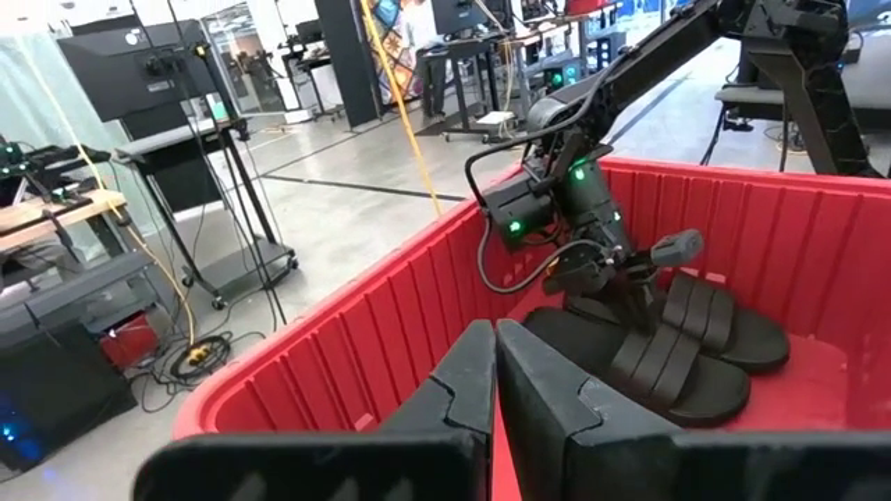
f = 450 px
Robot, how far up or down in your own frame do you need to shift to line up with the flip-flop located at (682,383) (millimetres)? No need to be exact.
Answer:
Down 227 millimeters.
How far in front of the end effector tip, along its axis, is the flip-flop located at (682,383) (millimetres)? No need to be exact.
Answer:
Approximately 293 millimeters.
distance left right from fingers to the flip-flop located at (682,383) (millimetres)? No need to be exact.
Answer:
Right 230 millimeters.
